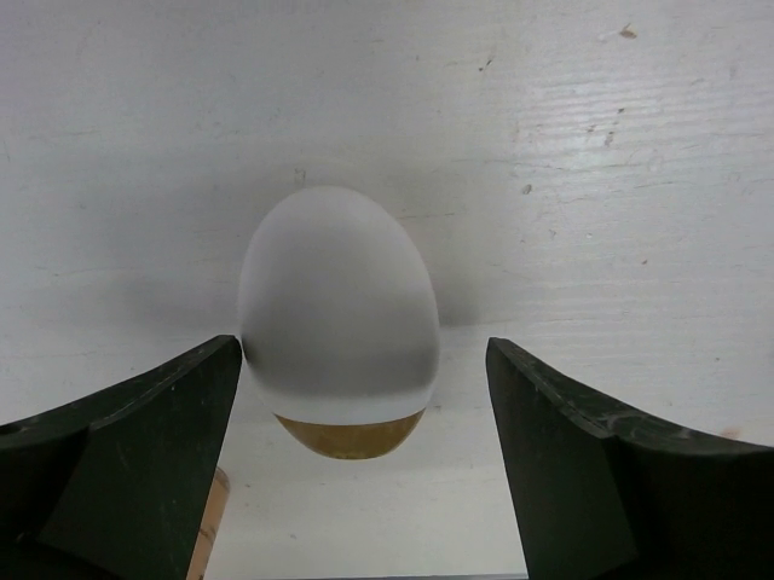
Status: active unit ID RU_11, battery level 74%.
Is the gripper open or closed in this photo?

The gripper is open.

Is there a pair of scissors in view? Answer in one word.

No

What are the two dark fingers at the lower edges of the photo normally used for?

They are normally used for grasping and holding objects.

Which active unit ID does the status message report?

The active unit ID is RU_11.

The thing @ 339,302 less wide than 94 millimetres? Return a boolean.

True

